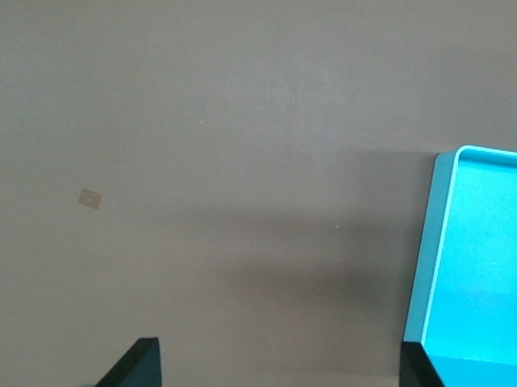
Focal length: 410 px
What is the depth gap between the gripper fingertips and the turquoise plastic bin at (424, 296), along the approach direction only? 34.9 cm
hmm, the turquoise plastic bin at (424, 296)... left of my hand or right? Right
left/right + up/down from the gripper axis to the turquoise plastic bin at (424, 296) 16.1 cm to the right, then 10.2 cm down
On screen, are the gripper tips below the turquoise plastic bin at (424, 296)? Yes
